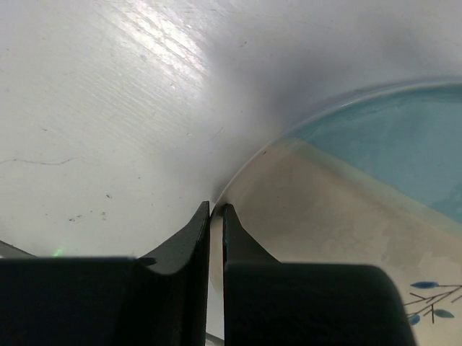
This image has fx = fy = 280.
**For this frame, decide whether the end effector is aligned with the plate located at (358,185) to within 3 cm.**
No

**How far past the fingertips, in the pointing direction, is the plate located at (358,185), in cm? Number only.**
0.5

